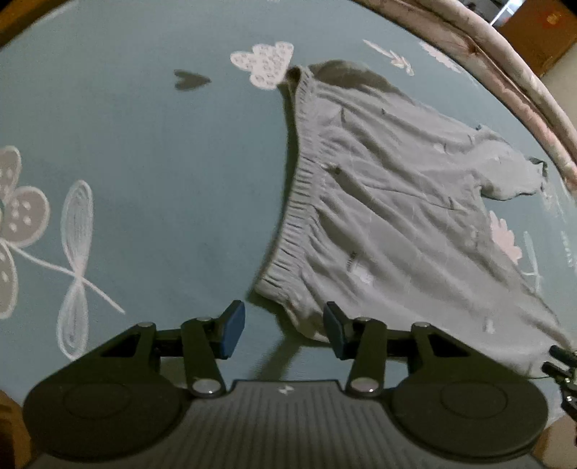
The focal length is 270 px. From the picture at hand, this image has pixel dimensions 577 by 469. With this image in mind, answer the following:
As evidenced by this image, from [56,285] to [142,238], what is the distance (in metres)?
0.07

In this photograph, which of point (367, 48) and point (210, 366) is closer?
point (210, 366)

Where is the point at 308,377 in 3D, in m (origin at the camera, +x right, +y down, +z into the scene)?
(0.014, 0.089, 0.165)

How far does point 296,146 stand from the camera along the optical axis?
0.752ft

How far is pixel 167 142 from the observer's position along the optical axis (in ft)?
0.63

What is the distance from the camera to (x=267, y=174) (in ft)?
0.69

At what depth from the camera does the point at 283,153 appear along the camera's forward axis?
222 mm

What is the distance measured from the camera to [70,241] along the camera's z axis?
145 millimetres

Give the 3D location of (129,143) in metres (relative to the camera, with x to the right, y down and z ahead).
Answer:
(-0.129, -0.082, 0.182)

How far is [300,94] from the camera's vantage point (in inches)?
9.41

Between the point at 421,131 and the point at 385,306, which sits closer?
the point at 385,306

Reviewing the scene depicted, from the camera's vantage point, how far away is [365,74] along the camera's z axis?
27.6 cm

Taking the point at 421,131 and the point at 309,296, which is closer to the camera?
the point at 309,296

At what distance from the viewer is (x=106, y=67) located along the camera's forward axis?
20.2 centimetres

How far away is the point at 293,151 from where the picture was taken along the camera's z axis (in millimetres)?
226

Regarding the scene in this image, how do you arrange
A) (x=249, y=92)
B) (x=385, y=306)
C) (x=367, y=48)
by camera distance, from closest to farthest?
1. (x=385, y=306)
2. (x=249, y=92)
3. (x=367, y=48)

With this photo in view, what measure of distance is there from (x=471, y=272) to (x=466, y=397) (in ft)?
0.84

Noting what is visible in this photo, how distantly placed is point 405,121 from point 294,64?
15.6cm

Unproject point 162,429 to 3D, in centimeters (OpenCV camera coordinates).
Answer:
(-2.5, 3.7, 4.0)

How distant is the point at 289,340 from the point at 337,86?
27.6cm

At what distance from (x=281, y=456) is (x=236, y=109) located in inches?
9.96

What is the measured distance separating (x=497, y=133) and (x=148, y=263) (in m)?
0.72

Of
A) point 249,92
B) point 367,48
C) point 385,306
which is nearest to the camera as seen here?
point 385,306
